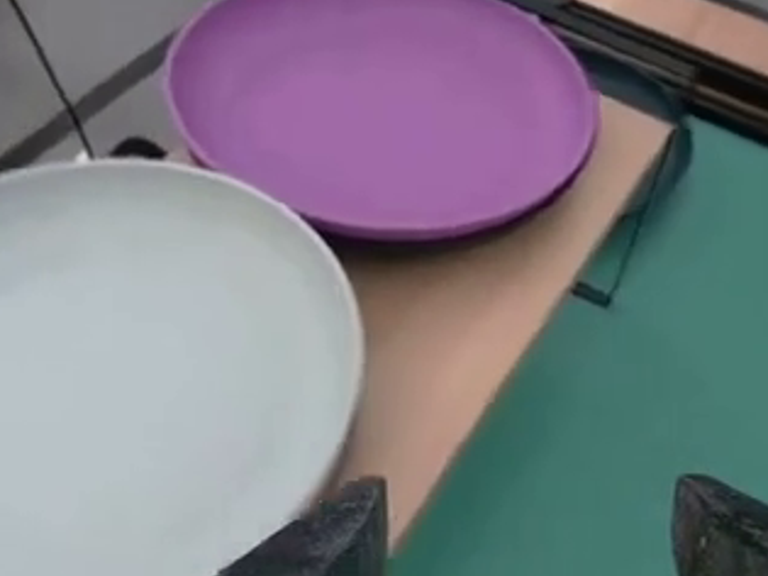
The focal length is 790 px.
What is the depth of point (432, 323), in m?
0.333
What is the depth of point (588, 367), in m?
0.500
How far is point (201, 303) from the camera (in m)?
0.302
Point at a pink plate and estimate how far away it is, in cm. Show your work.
Position in the image: (376, 93)
Endpoints: (169, 70), (593, 136)
Apparent size = √((593 − 169)² + (136 − 70)²) = 429 px
Real size ≈ 18.9 cm
Distance = focal length × real size / apparent size = 790 × 18.9 / 429 = 34.8 cm
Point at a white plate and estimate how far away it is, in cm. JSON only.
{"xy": [42, 399], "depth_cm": 27.6}
